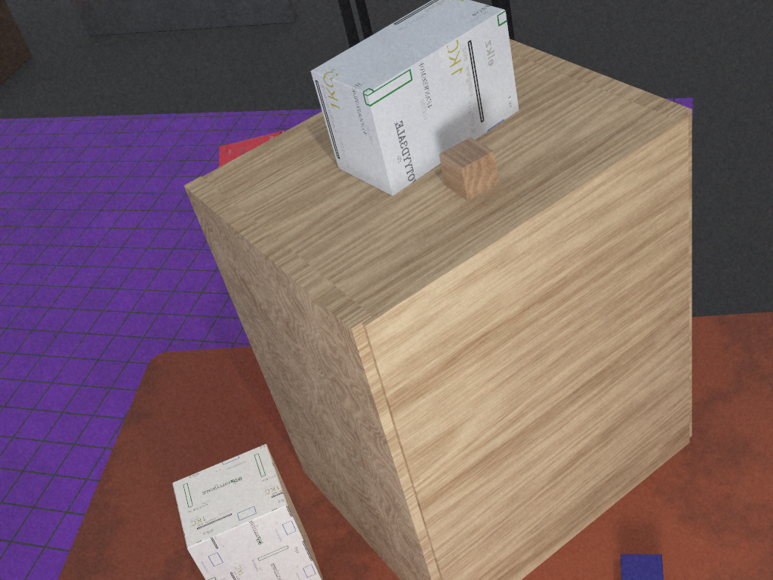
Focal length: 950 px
- Depth-wise, the box near (x=417, y=91) or pixel (x=292, y=515): which comes first?
= box near (x=417, y=91)
- Which is more close to camera, the cube near (x=469, y=168) or pixel (x=213, y=540)?
= cube near (x=469, y=168)
- What's the distance from my viewpoint to pixel (x=128, y=368)? (Unit: inches) Leave out the unit.
= 41.6
- How far is pixel (x=477, y=578) from me, looking through this camera? (Unit: inches) Leave out the unit.
= 28.3
- how far away is pixel (x=477, y=578) from the cube near (x=469, y=168)
(Unit: inches) Leave out the unit.
= 12.7
- Check whether the distance from the camera to pixel (x=420, y=324) exceeds 10 inches. Return a boolean.
= True
- Which of the two, pixel (x=611, y=369) or pixel (x=466, y=289), is further from the camera?
= pixel (x=611, y=369)
